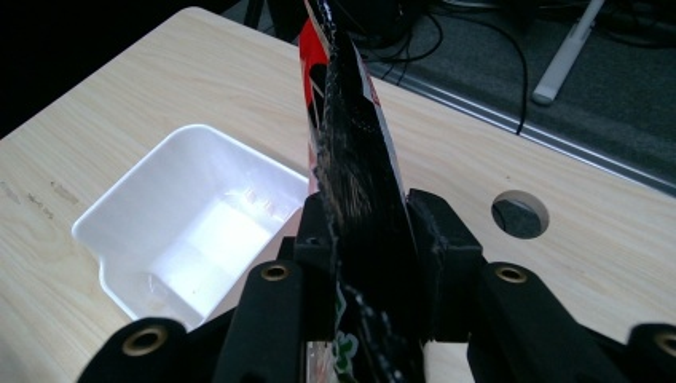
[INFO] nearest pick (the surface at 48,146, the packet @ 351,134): packet @ 351,134
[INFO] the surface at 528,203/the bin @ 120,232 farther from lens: surface at 528,203
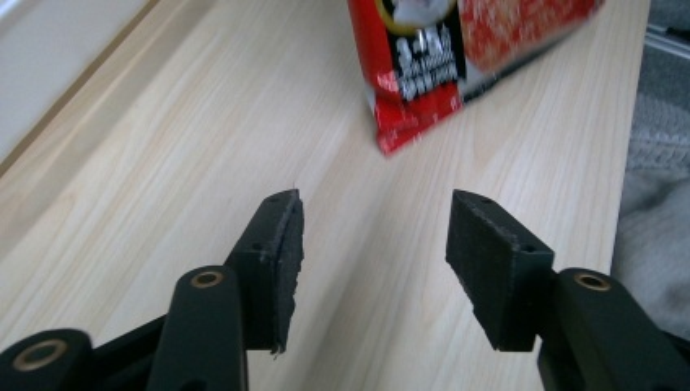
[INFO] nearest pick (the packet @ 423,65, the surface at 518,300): surface at 518,300
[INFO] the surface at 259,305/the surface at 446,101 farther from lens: surface at 446,101
